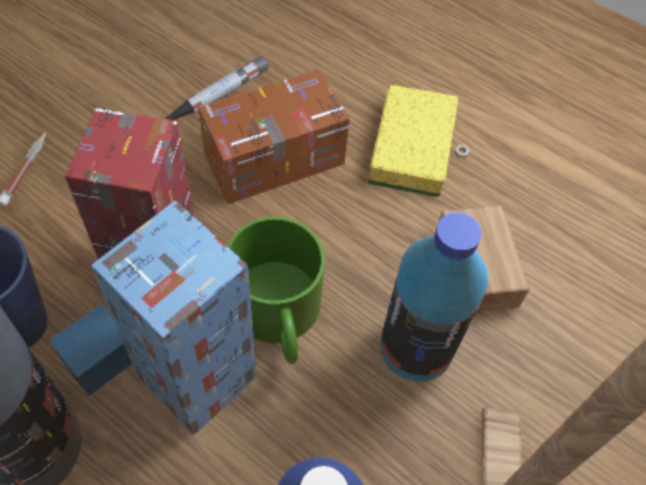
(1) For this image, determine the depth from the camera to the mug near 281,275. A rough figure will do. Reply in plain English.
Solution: The depth of the mug near 281,275 is 72 centimeters.
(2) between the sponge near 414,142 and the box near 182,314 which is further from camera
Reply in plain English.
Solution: When the sponge near 414,142 and the box near 182,314 are compared by camera distance, the farther is the sponge.
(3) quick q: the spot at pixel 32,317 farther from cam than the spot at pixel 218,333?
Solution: yes
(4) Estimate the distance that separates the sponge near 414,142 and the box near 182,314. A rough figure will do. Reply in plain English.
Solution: The real-world distance between the sponge near 414,142 and the box near 182,314 is approximately 38 centimeters.
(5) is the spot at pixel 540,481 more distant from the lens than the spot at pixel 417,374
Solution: no
